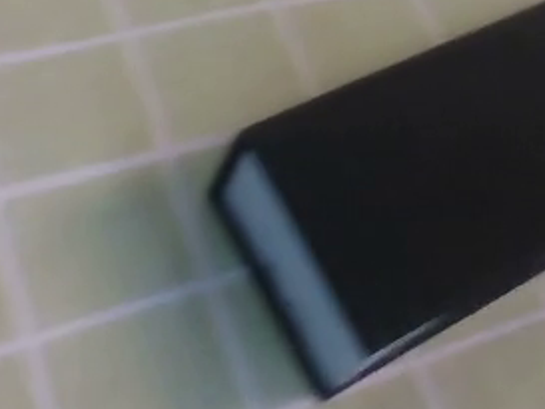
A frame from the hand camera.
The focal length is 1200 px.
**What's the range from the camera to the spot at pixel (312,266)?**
28.0 centimetres

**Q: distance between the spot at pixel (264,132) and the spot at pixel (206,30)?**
7.6 centimetres

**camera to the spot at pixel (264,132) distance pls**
29.1 centimetres

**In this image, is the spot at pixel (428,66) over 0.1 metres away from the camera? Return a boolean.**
True

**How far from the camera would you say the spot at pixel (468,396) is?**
32.8 centimetres

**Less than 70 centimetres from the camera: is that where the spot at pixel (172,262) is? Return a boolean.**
True

